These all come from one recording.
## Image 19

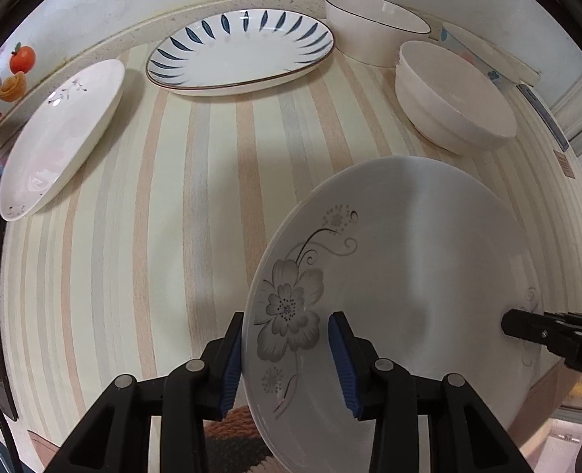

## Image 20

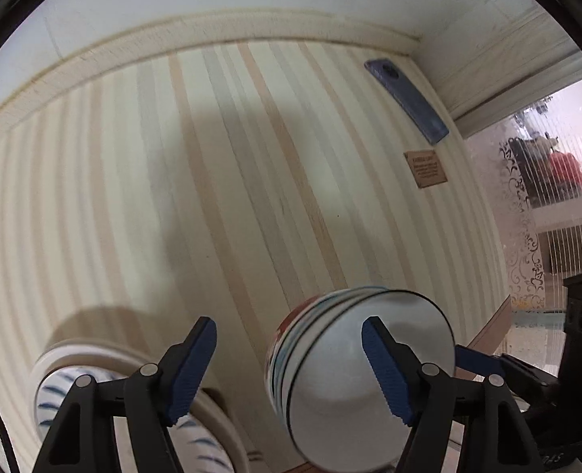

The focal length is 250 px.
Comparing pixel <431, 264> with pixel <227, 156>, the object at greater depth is pixel <431, 264>.
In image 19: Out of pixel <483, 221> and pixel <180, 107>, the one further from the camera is pixel <180, 107>.
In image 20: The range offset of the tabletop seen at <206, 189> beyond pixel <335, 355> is 74 millimeters.
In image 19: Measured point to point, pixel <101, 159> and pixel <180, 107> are 70 millimeters apart.
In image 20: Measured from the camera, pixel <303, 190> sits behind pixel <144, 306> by 53 millimeters.
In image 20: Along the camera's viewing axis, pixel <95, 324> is 138 millimeters out.
